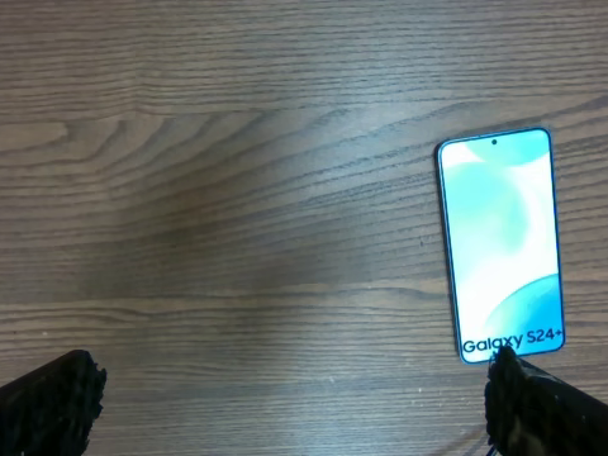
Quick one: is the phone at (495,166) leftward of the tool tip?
Nope
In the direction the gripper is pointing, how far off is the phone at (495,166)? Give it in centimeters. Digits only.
19.2
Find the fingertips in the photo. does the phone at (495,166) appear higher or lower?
Higher
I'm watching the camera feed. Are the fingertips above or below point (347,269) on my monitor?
Below
